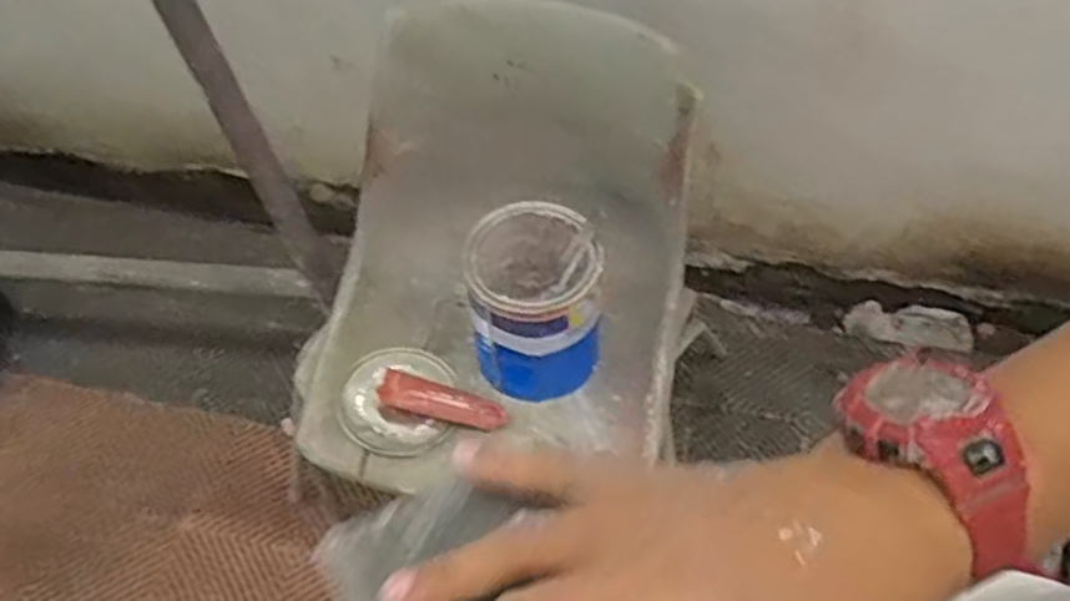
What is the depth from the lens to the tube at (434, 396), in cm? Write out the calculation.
Edges: (379, 384), (506, 424)
Physical size parallel to the image plane ≈ 16.8 cm
Apparent size = sqrt((506 - 379)^2 + (424 - 384)^2) = 133 px
Focal length ≈ 900 px
Depth = focal length * physical size / apparent size = 900 * 16.8 / 133 = 113.7 cm
